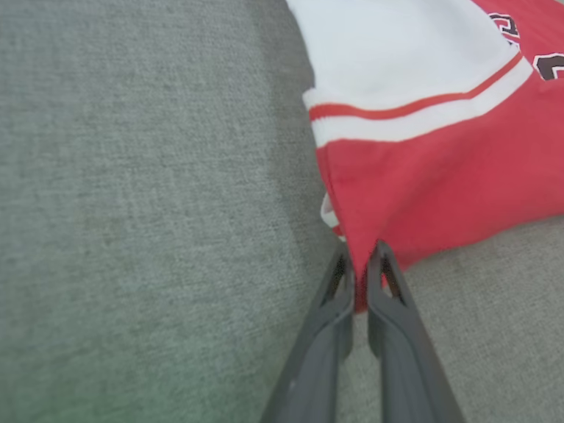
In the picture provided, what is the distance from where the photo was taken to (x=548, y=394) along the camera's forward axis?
11.3 centimetres

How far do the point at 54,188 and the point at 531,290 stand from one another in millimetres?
165

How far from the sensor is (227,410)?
87 mm

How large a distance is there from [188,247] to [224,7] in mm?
108

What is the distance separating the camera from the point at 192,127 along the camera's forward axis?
4.70 inches

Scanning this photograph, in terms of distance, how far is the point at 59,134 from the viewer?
10.7cm

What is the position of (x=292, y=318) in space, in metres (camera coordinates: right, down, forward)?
(0.003, 0.029, 0.100)

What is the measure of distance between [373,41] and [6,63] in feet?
0.376

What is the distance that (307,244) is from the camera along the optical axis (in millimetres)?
111

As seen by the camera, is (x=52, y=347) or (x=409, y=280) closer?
(x=52, y=347)

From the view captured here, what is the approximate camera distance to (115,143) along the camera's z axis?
110mm

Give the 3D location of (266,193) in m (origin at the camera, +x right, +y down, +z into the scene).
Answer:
(-0.004, -0.005, 0.115)

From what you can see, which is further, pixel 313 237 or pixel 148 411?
pixel 313 237

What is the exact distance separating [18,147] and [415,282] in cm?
11.8

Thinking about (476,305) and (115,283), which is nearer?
(115,283)

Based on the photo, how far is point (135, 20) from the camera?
0.447 feet

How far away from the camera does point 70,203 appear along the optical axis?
9.9cm

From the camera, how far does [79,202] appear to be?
9.9cm

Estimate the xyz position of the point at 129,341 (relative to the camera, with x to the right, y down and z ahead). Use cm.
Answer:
(-3.4, 2.9, 8.8)

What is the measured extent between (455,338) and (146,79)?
0.430 feet

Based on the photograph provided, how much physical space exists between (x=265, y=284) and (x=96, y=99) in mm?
72
